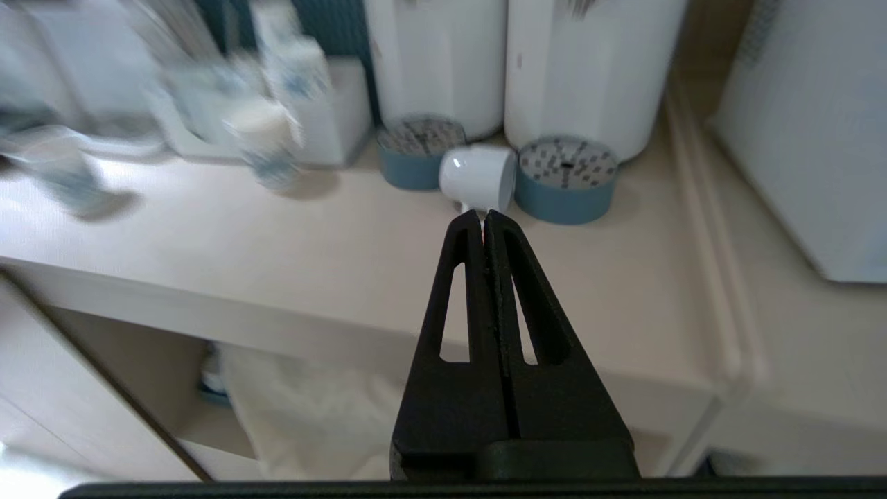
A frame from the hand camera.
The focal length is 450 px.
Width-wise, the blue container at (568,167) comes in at 109 millimeters.
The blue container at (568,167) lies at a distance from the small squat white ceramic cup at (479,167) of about 110 millimeters.
